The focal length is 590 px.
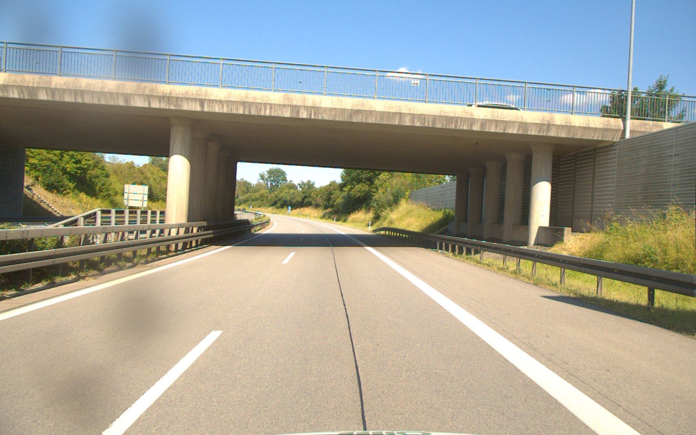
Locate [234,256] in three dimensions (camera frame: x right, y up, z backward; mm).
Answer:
(-4664, -1597, -22911)

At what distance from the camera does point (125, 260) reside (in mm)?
17916

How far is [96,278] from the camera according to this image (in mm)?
14413

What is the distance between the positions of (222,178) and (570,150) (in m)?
20.5

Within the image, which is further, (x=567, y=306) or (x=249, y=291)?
(x=249, y=291)

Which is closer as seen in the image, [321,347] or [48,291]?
[321,347]

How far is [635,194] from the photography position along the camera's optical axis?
2317 centimetres

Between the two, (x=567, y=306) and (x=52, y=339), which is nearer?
(x=52, y=339)

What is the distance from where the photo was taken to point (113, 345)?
7.07 meters

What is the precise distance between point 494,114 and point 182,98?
12.8 m

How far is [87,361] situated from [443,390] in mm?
3801

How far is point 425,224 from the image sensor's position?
5272 cm

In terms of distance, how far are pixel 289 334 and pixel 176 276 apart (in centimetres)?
827

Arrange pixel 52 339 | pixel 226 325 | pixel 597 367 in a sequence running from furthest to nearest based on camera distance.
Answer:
1. pixel 226 325
2. pixel 52 339
3. pixel 597 367

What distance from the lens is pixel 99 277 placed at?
14764 millimetres

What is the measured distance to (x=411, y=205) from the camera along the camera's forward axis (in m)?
72.3

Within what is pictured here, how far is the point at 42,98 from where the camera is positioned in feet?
76.1

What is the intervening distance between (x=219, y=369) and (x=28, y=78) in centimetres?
2162

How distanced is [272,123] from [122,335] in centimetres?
1855

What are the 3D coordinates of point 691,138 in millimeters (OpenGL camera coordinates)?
(11473, 2438, -19906)

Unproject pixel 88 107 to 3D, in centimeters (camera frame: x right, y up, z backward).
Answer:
(-1104, 423, -2440)

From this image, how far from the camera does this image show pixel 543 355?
21.6ft

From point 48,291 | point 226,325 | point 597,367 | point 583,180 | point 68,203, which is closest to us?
point 597,367
